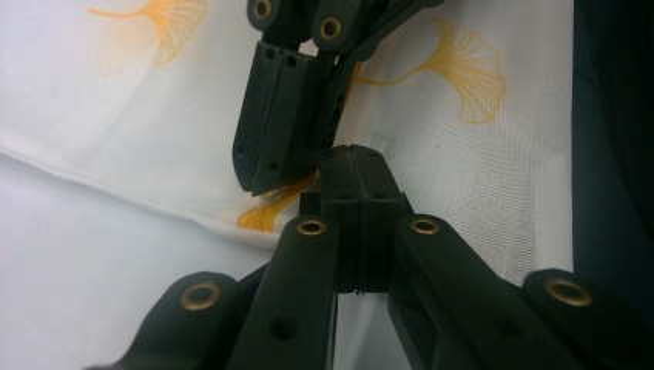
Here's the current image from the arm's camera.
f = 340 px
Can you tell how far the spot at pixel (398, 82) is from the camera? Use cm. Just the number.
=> 12.7
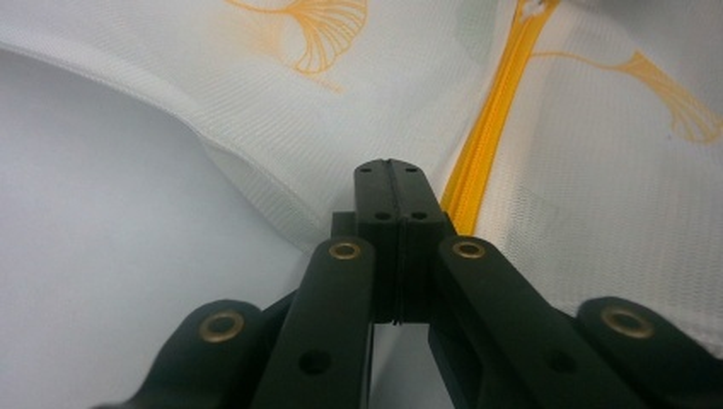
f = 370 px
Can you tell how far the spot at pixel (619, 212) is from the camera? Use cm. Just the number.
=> 10.5
